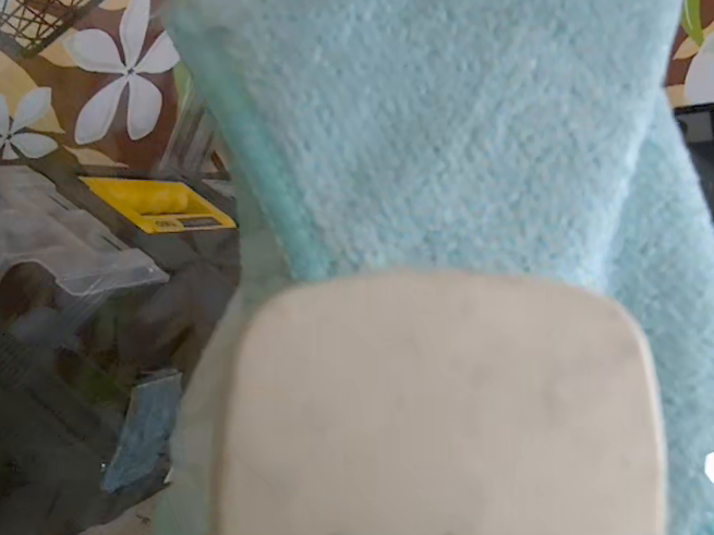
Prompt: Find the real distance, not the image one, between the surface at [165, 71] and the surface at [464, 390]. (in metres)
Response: approximately 0.731 m

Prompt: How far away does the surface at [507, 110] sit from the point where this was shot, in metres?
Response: approximately 0.098 m

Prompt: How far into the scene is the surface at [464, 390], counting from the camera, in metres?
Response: approximately 0.063 m

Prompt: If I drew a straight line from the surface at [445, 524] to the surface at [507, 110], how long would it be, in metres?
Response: approximately 0.056 m

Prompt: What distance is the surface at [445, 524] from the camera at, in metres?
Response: approximately 0.061 m

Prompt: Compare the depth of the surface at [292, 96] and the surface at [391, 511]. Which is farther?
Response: the surface at [292, 96]

